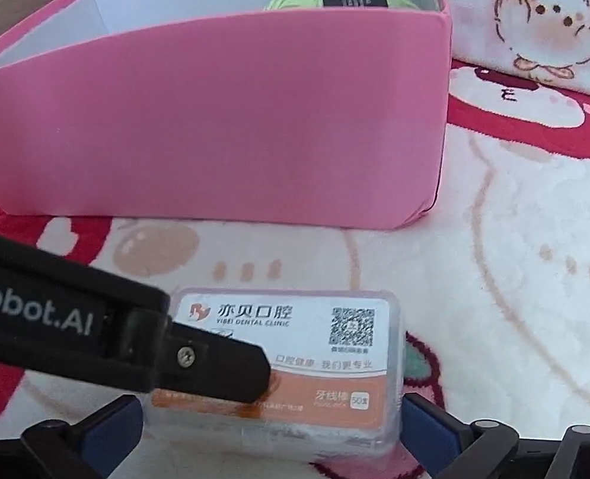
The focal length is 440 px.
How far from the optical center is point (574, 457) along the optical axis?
0.065 m

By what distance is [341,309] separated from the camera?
0.137m

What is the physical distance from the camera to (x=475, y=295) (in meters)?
0.178

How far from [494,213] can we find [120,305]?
0.634 ft

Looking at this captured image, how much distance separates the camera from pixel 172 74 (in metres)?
0.167

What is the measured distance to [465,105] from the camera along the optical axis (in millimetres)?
282

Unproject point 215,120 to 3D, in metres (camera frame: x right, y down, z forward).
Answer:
(-0.033, -0.051, 0.182)

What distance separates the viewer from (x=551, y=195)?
214 millimetres

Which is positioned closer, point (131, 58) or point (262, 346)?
point (262, 346)

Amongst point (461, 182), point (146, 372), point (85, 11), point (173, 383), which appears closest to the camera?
point (146, 372)

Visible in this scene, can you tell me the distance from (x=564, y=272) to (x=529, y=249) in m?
0.021

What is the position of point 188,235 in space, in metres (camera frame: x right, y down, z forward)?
(-0.056, -0.002, 0.228)

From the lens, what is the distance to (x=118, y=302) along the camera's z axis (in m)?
0.068

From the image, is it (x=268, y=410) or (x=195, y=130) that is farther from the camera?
(x=195, y=130)

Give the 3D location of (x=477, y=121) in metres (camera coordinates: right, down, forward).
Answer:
(0.120, -0.081, 0.268)

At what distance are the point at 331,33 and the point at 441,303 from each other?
11.5 cm

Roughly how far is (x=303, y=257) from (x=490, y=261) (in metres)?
0.087

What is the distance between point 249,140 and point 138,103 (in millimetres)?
52

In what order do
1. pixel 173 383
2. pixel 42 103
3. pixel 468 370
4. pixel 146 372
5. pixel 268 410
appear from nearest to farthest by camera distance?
pixel 146 372 < pixel 173 383 < pixel 268 410 < pixel 468 370 < pixel 42 103

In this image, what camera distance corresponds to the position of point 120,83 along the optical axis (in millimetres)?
173

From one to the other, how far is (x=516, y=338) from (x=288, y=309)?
96 millimetres

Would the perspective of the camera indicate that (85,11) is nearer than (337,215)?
No

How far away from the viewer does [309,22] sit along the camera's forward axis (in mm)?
142
